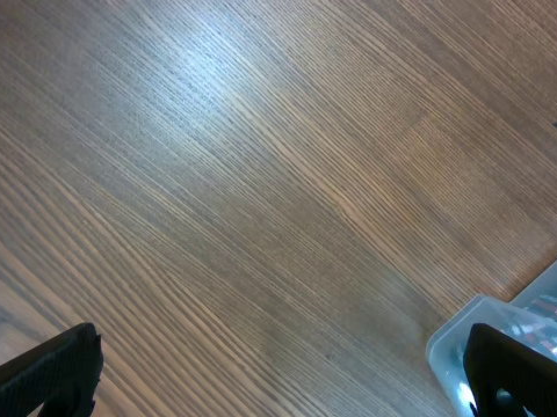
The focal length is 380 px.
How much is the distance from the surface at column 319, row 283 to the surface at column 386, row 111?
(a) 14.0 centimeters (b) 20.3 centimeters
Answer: a
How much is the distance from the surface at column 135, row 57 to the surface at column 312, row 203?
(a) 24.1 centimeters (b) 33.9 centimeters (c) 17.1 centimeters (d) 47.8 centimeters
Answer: c
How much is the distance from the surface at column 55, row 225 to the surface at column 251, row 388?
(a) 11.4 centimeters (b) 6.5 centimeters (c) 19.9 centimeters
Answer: c
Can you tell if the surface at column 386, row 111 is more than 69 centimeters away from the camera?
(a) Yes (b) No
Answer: b
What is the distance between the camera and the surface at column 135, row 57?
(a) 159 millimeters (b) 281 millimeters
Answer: b
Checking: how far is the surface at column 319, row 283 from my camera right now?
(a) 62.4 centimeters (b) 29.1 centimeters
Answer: b
